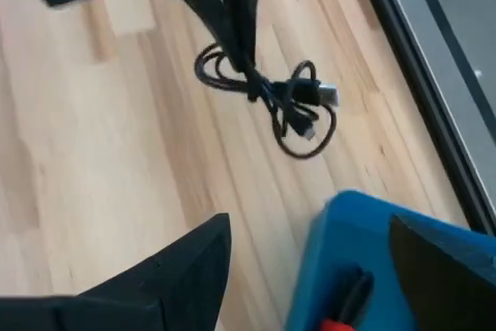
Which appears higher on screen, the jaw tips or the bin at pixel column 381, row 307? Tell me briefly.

The jaw tips are higher in the photo.

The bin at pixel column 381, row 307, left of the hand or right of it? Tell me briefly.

Looks like right.

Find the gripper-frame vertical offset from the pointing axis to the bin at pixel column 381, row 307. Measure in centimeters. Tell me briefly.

Shift 17.6 cm down.

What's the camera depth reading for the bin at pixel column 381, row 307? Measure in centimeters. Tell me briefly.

Close to 31.2 cm.

